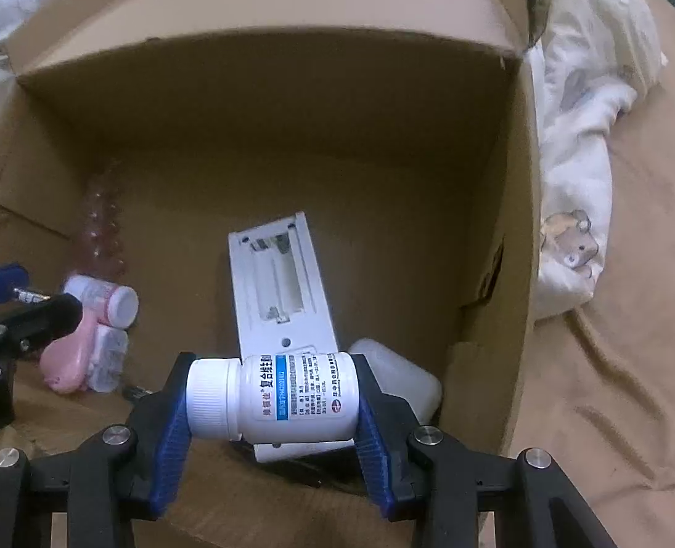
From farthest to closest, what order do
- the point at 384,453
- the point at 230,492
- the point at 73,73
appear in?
the point at 73,73, the point at 230,492, the point at 384,453

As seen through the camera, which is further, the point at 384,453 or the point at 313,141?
the point at 313,141

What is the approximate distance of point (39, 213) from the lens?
0.200 meters

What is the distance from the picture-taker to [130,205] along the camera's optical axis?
23.4 centimetres

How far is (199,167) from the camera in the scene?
0.232 meters

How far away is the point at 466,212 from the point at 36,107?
28.0 cm

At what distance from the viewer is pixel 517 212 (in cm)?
11.7

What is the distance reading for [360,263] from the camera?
0.207 metres

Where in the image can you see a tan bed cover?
[647, 335]

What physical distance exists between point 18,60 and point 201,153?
5.95 inches

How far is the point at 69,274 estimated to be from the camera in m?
0.226

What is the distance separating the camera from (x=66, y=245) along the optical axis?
231mm

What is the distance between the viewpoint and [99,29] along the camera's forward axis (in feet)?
0.528

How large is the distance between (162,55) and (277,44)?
5.7 cm

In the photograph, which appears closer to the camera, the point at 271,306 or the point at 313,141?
the point at 271,306

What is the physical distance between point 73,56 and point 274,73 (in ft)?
0.377

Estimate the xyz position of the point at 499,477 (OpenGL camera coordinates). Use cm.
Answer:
(3.8, -4.5, -7.1)

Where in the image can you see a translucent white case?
(400,384)

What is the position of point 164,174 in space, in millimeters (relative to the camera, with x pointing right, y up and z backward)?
(-117, 69, -235)

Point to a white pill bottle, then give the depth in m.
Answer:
[271,398], 0.095 m
